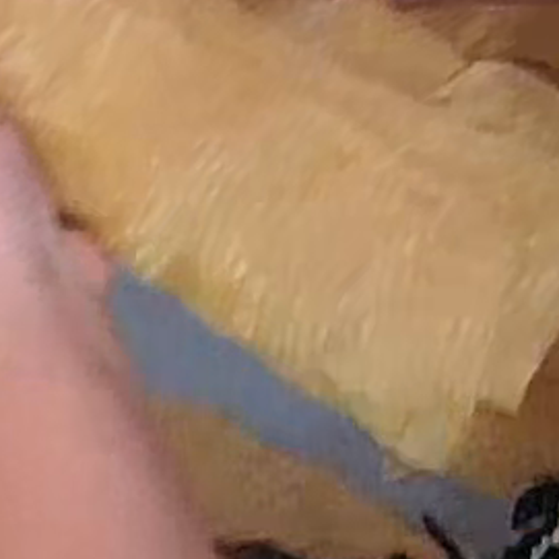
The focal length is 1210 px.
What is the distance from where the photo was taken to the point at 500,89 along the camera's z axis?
43.1 cm

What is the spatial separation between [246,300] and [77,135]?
0.081 metres

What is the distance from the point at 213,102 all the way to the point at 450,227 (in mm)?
91

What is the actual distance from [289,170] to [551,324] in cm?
10.0

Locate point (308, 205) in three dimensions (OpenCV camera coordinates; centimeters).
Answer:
(1.0, -2.5, 40.2)

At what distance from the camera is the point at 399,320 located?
15.69 inches

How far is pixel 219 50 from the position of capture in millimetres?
414

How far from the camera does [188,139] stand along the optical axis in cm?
40.9

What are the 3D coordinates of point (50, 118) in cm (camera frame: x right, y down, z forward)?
(-7.9, -5.5, 41.3)

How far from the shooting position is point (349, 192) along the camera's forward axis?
1.316 ft

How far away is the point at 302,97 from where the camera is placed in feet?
1.335

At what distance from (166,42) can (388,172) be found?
3.55 inches

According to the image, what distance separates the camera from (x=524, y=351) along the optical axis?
39.2 cm

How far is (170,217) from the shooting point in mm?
410

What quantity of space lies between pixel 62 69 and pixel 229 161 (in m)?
0.068

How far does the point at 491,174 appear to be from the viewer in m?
0.401

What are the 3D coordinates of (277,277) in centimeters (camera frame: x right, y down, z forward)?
(-0.1, -0.1, 40.4)

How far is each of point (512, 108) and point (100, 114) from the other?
0.479 ft
